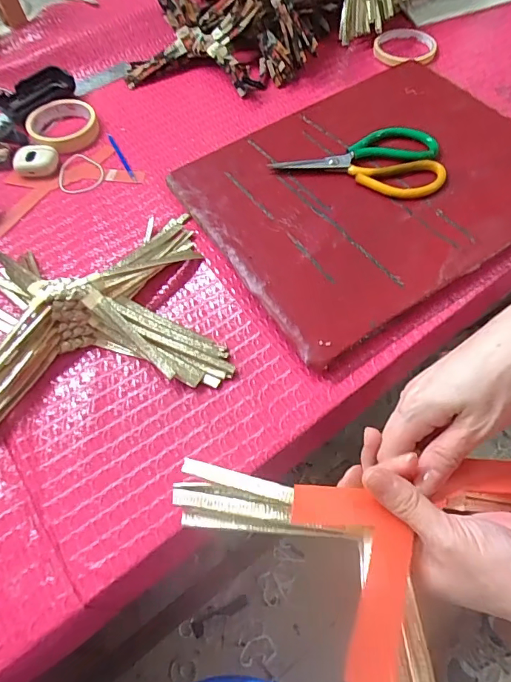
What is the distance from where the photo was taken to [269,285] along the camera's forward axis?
45.0 centimetres

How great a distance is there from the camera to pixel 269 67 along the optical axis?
0.647m

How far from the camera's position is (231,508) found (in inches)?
10.29

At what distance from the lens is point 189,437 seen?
397mm

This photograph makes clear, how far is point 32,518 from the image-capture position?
368mm

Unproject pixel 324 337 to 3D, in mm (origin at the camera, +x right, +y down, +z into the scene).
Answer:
(63, -3, 416)

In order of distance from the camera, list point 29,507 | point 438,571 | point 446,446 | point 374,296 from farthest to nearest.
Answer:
point 374,296 > point 29,507 > point 446,446 > point 438,571

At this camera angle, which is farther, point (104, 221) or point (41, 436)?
point (104, 221)

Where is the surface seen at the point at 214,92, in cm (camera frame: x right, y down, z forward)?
(-6.0, -36.0, 65.2)

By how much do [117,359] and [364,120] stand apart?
41.3 centimetres

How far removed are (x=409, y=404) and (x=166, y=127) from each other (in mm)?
530

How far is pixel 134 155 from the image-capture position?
1.930 ft

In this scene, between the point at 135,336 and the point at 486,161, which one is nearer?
the point at 135,336

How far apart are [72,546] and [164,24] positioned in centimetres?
74.4

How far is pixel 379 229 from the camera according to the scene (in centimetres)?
47.7

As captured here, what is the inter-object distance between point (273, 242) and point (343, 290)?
3.71 inches

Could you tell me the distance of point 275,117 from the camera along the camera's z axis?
0.620 metres

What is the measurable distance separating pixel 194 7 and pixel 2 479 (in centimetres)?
71.8

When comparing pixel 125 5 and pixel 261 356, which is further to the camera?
pixel 125 5

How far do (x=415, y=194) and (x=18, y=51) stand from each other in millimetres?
607

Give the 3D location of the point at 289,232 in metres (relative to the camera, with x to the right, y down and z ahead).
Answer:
(0.036, -0.117, 0.484)

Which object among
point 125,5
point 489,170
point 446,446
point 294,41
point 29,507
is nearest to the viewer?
point 446,446

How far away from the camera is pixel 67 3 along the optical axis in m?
0.715
